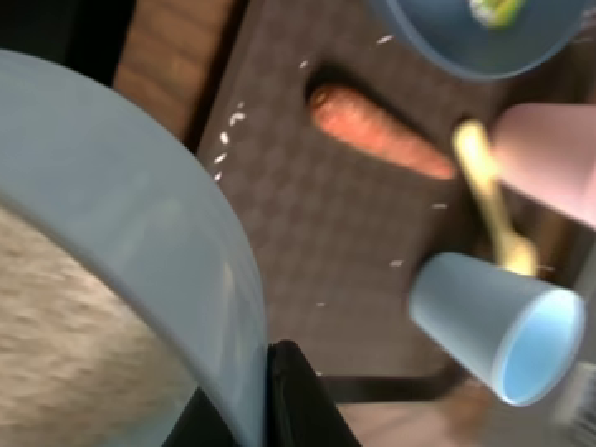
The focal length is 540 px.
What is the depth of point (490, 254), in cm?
40.8
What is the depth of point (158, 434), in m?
0.111
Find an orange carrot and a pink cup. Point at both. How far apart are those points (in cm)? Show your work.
Orange carrot: pixel (351, 118), depth ≈ 27.4 cm
Pink cup: pixel (583, 153), depth ≈ 30.9 cm
Difference across the image ≈ 14.2 cm
Depth difference = 30.9 - 27.4 = 3.5 cm
Distance = √(difference across the image² + depth difference²) = √(14.2² + 3.5²) = 14.6 cm
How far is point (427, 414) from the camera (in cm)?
44.1
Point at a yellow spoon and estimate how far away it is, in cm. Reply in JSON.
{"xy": [517, 250], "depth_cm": 39.7}
